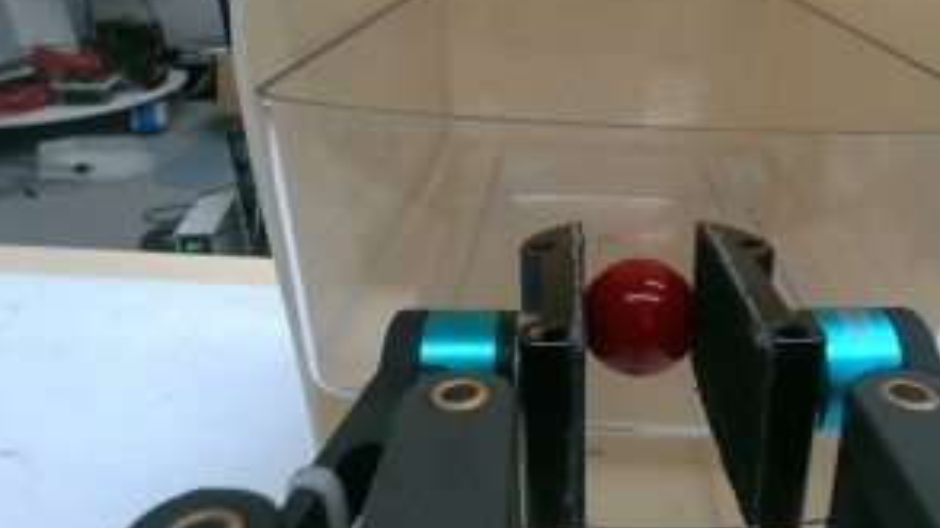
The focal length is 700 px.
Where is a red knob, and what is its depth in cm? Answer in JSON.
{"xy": [634, 312], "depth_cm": 9.2}
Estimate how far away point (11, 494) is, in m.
0.232
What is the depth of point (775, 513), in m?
0.080
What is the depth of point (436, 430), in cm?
6.2
